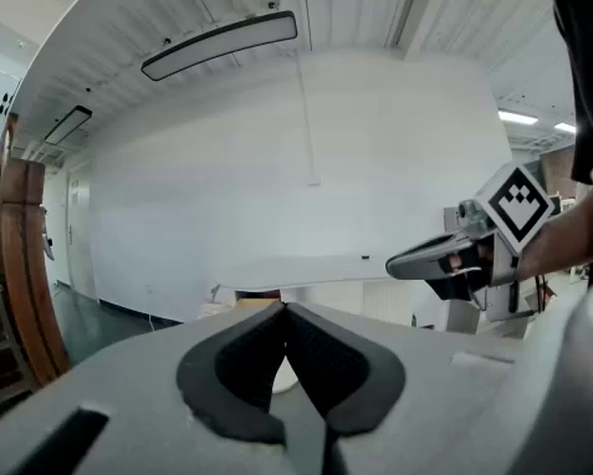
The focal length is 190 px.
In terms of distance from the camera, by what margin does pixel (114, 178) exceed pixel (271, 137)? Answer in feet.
That's about 0.7 feet.
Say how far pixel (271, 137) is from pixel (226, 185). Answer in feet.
About 1.9 feet, straight-line.
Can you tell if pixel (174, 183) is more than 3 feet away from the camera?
yes
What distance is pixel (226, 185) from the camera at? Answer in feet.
Its depth is about 4.9 feet.
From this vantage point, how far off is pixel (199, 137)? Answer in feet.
About 4.9 feet.
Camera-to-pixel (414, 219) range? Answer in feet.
Somewhere near 4.4 feet.
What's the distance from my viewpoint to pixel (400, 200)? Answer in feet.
Approximately 4.4 feet.
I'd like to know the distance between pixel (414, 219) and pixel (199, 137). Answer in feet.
Straight line: 6.6 feet.
